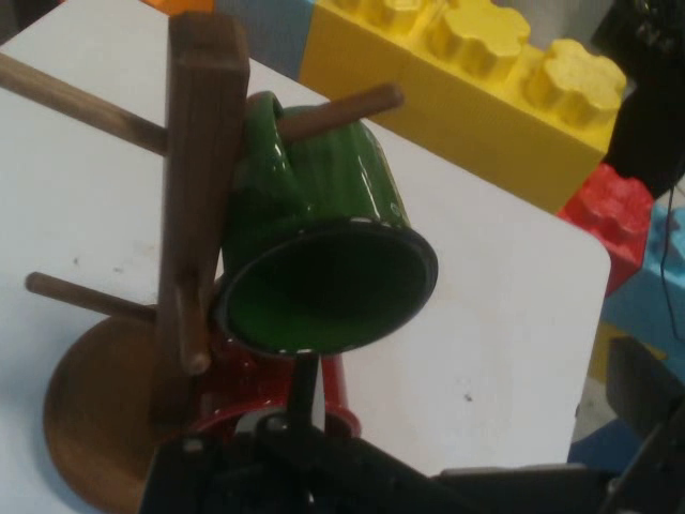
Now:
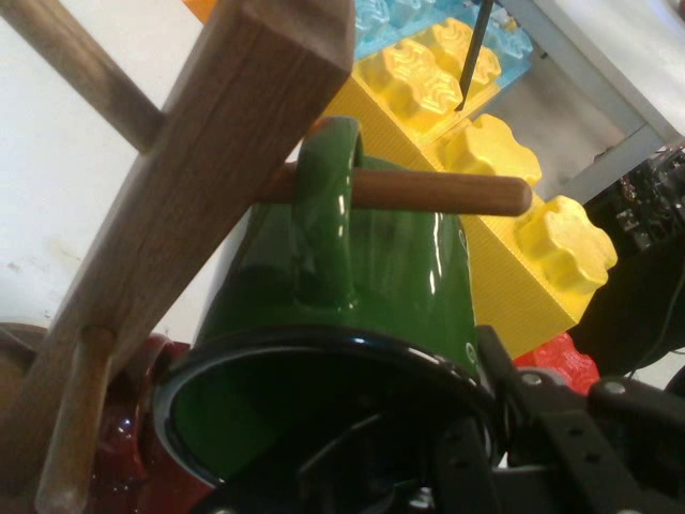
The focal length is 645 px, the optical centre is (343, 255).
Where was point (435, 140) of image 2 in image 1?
[421, 36]
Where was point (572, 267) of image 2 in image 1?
[584, 103]
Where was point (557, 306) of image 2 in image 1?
[582, 144]
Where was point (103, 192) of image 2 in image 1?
[156, 192]
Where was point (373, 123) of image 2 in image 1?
[359, 43]
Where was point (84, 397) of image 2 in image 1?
[189, 311]
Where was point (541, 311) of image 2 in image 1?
[569, 153]
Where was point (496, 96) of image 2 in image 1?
out of view
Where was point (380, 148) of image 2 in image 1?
[374, 63]
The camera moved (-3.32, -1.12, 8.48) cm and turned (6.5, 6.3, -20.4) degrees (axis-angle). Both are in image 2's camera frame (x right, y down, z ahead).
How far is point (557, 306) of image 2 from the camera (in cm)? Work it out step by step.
In image 1: (582, 144)
Lens distortion: small
With the camera's turn undone = (582, 144) rotated by (-6.5, -6.3, 20.4) degrees = (514, 293)
Shift in x = 514 - 557 = -43 px
Pixels from centre = 514 - 343 = 171 px
Depth = (focal length · move right - pixels from centre · move ahead) / shift = (645 · (-3.32) - 171 · 8.48) / (-43) = (-2141.4 - 1450.08) / (-43) = -3591.48 / (-43) = 83.5 cm
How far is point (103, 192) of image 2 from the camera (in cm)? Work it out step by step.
In image 1: (156, 192)
Lens distortion: small
With the camera's turn undone = (156, 192) rotated by (-6.5, -6.3, 20.4) degrees = (102, 187)
Shift in y = 187 - 192 = -5 px, too small to triangulate
Depth by eye ≈ 43.0 cm
